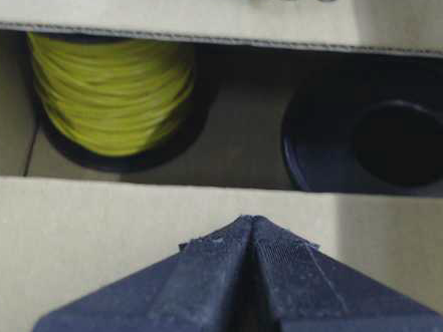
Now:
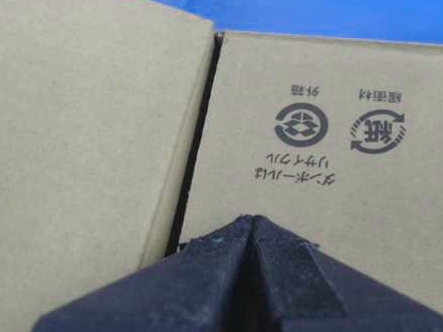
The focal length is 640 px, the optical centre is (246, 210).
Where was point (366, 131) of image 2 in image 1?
out of view
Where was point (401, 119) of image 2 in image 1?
out of view
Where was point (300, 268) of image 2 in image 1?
on the gripper
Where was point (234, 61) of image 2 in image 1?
out of view
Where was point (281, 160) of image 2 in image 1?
out of view
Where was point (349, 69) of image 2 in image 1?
out of view
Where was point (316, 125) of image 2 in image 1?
out of view
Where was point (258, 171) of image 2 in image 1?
out of view
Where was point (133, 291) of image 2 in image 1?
on the gripper
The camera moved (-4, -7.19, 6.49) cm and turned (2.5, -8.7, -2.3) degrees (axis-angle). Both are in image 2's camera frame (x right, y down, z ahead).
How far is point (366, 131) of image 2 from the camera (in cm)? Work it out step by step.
Same point in image 1: out of view, so can't triangulate
Depth ≈ 18.1 cm
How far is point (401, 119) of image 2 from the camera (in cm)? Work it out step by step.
Same point in image 1: out of view, so can't triangulate
Depth ≈ 18.2 cm
